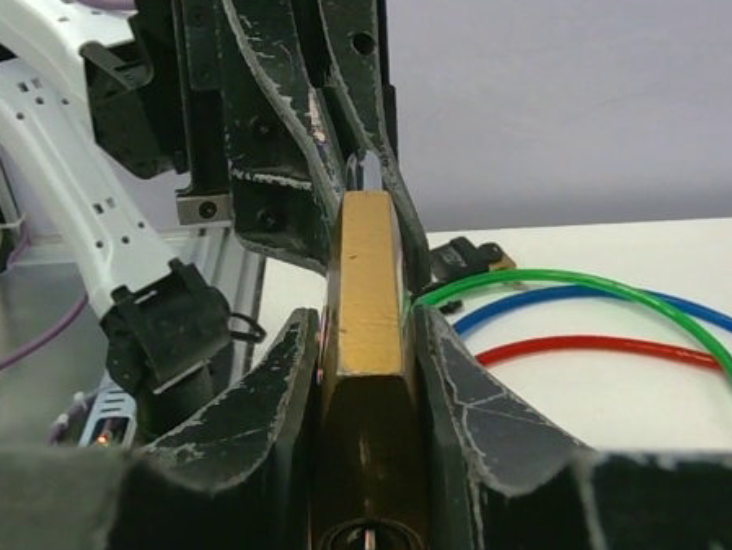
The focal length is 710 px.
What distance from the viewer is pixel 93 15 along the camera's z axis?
1.285ft

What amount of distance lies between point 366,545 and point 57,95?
49.7 centimetres

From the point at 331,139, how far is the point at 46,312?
0.647 m

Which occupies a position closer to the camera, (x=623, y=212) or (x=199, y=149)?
(x=199, y=149)

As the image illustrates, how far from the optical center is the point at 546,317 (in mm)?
703

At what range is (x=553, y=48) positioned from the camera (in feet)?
2.446

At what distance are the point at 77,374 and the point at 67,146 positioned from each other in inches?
9.89

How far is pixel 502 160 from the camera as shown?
82.4cm

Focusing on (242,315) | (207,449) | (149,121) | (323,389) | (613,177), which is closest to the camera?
(207,449)

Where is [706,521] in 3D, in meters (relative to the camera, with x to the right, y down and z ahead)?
(0.016, 0.012, 0.033)

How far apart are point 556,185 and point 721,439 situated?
14.62 inches

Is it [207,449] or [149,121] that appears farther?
[149,121]

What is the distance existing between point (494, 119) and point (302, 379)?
731 mm

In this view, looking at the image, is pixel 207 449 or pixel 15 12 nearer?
pixel 207 449

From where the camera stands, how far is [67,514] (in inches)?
1.46

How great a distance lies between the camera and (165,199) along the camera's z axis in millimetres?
839

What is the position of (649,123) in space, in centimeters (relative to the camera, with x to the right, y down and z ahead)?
(32.9, -17.6, 80.1)

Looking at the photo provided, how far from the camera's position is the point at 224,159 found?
243 millimetres

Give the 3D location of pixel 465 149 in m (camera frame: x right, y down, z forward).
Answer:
(0.116, -0.147, 0.815)

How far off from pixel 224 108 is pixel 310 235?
0.168ft

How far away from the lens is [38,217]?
0.840 m

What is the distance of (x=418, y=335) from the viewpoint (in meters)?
0.120

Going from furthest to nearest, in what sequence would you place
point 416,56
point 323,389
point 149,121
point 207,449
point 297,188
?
point 416,56 → point 149,121 → point 297,188 → point 323,389 → point 207,449
